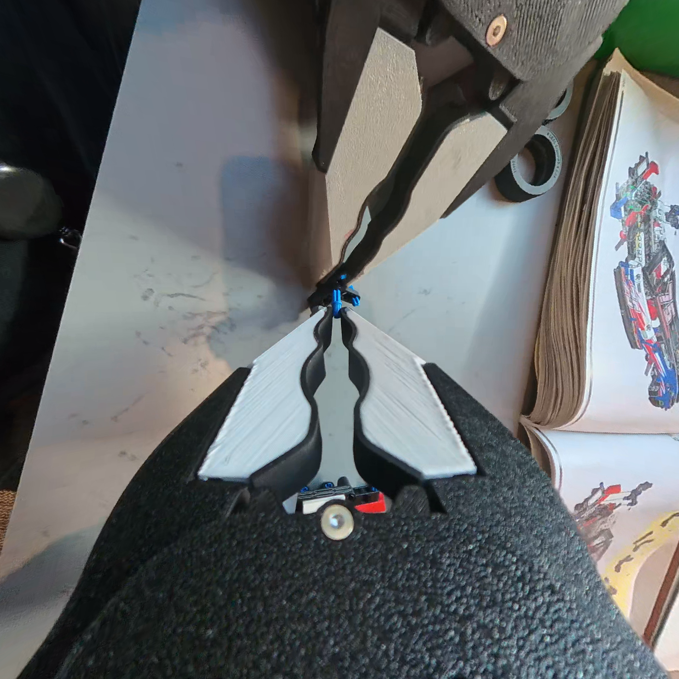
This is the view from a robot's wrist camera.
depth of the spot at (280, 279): 6.4 inches
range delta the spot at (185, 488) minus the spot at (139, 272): -3.3 inches
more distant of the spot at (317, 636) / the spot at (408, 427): the spot at (408, 427)
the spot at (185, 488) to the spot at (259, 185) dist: 5.8 inches
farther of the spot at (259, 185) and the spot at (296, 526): the spot at (259, 185)
